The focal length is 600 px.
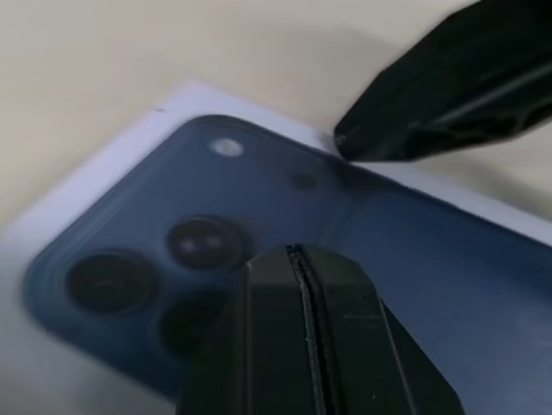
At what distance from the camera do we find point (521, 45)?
13.3 cm

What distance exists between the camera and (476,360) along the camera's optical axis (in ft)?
0.369

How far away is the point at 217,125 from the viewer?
0.496 ft

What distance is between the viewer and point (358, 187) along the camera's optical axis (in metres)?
0.142

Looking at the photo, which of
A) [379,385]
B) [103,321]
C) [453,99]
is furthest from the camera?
[453,99]

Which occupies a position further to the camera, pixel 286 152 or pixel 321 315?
pixel 286 152

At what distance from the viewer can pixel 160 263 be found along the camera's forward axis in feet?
0.371

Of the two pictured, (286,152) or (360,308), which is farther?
(286,152)

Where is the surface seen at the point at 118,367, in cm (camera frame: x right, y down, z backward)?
(-2.6, 2.6, -9.4)

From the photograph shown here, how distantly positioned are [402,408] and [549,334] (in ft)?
0.241

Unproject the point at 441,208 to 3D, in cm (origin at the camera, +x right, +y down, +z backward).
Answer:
(3.9, 0.0, -14.1)

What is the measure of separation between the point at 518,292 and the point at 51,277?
3.74 inches

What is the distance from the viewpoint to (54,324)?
9.8 cm

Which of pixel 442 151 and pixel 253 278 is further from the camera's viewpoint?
pixel 442 151

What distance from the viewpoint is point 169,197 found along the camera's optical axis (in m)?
0.128

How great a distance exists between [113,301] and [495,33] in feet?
0.329

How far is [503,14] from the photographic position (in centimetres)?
13.6

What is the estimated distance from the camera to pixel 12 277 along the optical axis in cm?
10.4

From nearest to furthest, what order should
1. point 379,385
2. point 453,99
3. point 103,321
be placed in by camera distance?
point 379,385 < point 103,321 < point 453,99

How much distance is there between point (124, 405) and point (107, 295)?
0.069 feet

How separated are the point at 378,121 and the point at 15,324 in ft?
0.297

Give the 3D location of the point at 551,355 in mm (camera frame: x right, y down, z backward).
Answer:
(54, 29, -117)
